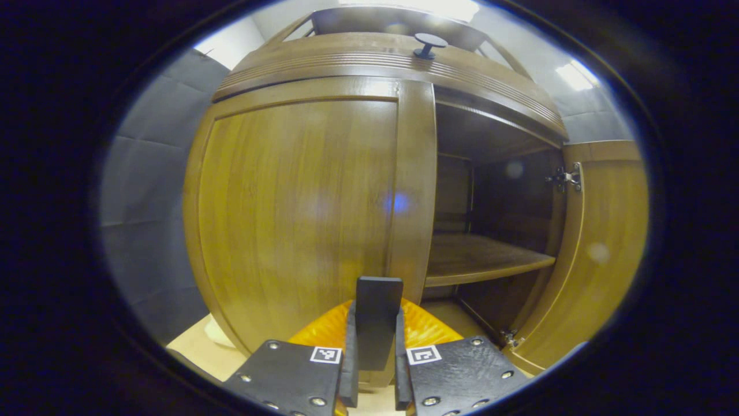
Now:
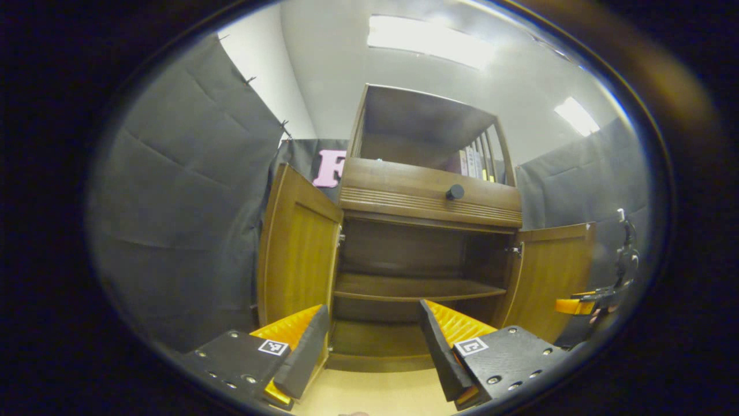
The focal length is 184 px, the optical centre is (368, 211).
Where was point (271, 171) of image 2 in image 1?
hidden
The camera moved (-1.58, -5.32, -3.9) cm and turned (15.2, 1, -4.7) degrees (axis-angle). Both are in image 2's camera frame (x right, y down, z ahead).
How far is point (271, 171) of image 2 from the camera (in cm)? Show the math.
Same point in image 1: hidden, so can't triangulate
Estimated depth ≈ 25.9 cm
